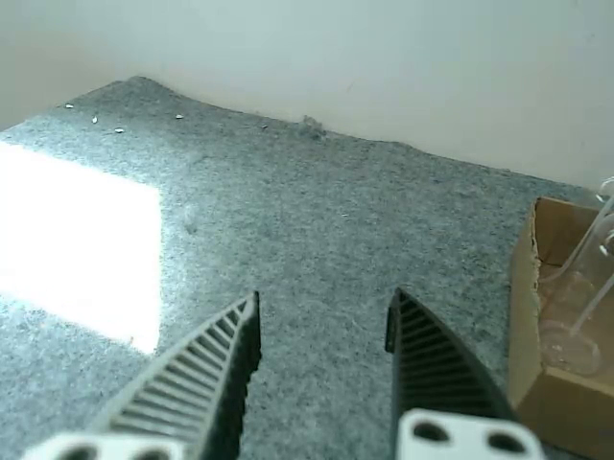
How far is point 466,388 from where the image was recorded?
0.086 m

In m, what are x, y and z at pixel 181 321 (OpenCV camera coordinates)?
(-0.079, 0.057, 0.276)

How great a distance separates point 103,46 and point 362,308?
511 millimetres

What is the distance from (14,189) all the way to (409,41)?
15.35 inches

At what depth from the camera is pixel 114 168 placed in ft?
1.381

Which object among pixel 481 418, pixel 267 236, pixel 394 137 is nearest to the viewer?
pixel 481 418

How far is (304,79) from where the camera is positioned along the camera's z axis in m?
0.488

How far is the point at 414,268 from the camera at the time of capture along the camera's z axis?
32.6 centimetres

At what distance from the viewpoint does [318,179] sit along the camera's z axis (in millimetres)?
420

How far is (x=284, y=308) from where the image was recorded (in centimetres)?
29.0

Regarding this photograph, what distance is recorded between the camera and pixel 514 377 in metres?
0.237

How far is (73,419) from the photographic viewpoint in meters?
0.224

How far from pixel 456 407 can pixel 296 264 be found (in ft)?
0.805

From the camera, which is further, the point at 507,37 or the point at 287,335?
the point at 507,37

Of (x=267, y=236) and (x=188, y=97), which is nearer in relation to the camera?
(x=267, y=236)

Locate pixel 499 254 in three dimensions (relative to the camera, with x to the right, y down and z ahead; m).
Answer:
(0.153, 0.018, 0.345)

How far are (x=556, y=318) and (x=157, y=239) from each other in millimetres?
293

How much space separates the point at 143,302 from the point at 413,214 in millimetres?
232

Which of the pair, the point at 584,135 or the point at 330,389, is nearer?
the point at 330,389

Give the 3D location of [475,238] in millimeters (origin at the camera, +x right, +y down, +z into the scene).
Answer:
(141, 5, 360)

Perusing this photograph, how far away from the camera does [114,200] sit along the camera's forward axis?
0.378m

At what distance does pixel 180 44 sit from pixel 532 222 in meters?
0.443

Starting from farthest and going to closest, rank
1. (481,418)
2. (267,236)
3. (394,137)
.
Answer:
(394,137) → (267,236) → (481,418)
